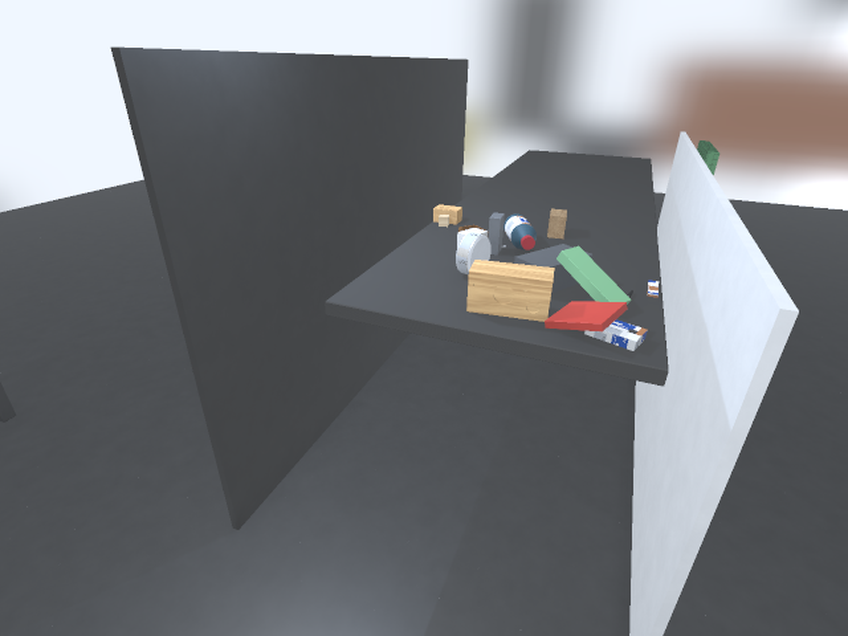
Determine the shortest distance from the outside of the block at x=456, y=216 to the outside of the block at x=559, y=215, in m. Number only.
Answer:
0.237
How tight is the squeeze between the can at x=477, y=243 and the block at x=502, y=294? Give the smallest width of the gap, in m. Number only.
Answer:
0.073
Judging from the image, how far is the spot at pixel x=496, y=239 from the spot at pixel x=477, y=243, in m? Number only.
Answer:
0.152
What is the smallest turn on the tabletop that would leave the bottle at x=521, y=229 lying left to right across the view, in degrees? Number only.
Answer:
87
